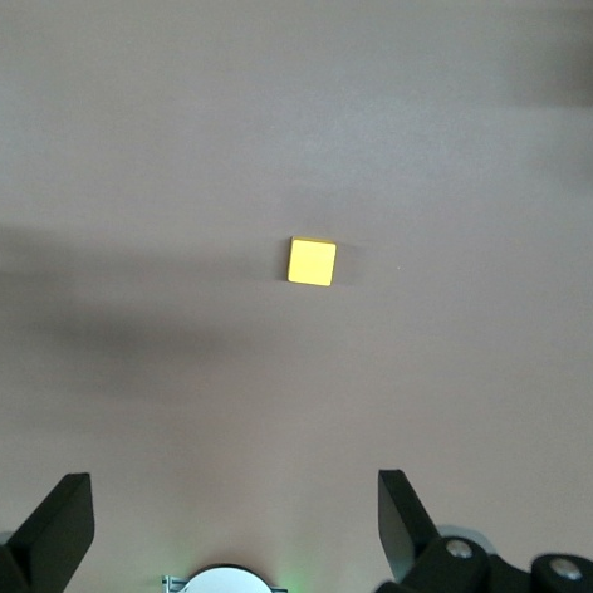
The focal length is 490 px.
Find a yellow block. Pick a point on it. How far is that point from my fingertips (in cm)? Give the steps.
Where the fingertips would meet: pixel (236, 480), depth ≈ 16.4 cm
Yellow block: pixel (310, 266), depth ≈ 56.0 cm
Ahead = object depth - fingertip depth = 56.0 - 16.4 = 39.6 cm
Right of the fingertips ≈ 6.0 cm
Down from the fingertips ≈ -10.2 cm
Straight-line distance = sqrt(ahead^2 + right^2 + down^2) = sqrt(39.6^2 + 6.0^2 + (-10.2)^2) = 41.3 cm
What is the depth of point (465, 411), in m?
0.643
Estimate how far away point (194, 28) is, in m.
0.549
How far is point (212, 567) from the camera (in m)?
0.710
